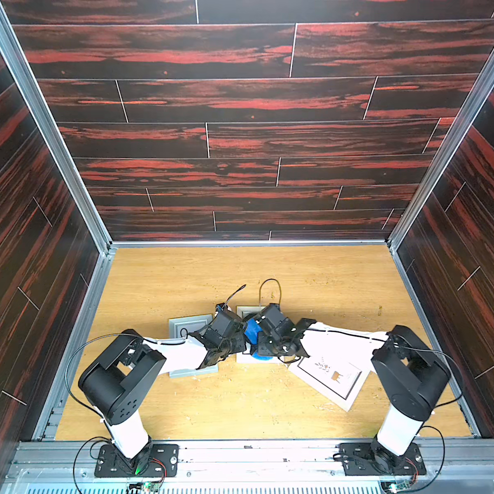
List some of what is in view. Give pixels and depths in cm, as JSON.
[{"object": "aluminium front rail", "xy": [201, 465], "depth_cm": 74.8}]
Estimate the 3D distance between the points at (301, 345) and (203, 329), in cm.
25.1
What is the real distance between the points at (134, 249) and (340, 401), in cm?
91.9
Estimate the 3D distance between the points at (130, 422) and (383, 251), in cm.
109.2
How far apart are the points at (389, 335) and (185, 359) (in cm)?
38.2
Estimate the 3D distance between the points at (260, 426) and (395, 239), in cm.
89.9
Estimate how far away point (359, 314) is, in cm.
102.7
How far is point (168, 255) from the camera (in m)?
1.208
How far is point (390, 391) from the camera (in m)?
0.489
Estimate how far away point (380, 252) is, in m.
1.212
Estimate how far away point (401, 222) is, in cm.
115.6
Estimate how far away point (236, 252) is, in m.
1.208
